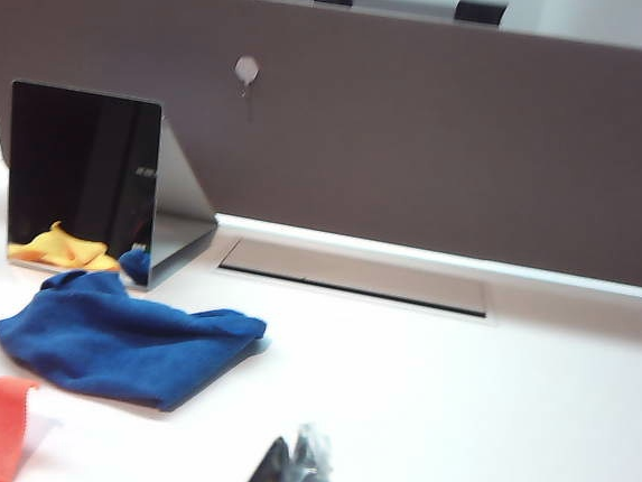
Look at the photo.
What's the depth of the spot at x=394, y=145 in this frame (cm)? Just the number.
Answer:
71.9
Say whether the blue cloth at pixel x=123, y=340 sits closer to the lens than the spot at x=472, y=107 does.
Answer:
Yep
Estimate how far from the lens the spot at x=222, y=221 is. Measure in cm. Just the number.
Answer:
85.1
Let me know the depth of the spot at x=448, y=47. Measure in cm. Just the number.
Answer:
65.0
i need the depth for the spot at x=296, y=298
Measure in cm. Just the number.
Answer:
66.7
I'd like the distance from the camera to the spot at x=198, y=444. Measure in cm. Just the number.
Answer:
44.7
